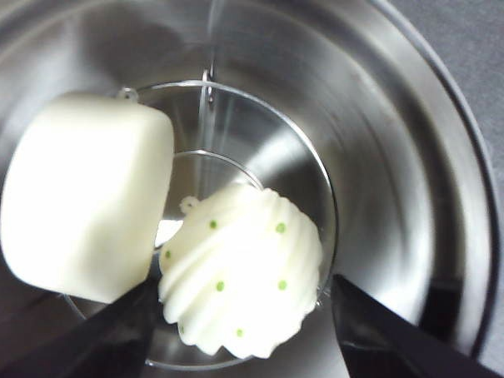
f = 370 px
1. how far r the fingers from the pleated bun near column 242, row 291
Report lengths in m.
0.016 m
